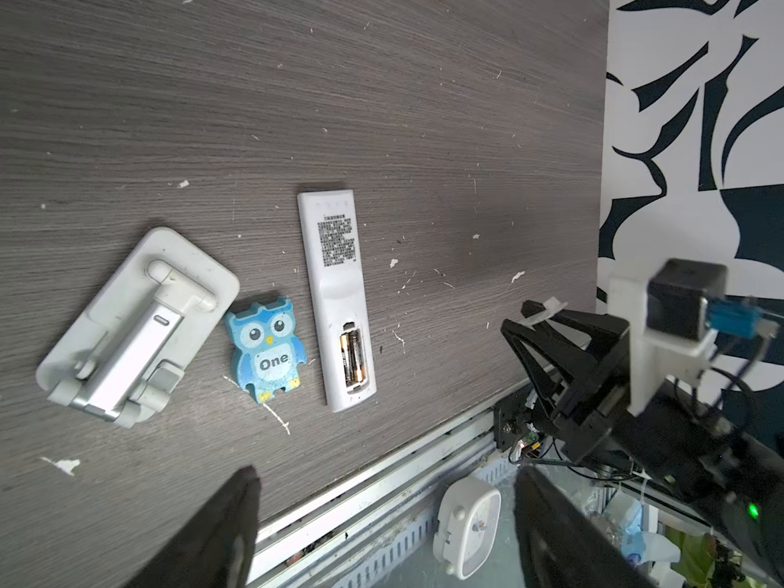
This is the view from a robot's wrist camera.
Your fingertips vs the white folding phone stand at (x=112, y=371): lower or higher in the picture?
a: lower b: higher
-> a: lower
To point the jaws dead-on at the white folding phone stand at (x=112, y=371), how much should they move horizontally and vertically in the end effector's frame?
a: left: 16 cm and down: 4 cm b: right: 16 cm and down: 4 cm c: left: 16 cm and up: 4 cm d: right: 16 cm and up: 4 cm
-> a: left: 16 cm and down: 4 cm
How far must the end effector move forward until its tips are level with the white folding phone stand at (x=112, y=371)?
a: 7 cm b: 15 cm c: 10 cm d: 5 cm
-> c: 10 cm
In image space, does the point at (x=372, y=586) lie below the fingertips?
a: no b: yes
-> b: yes
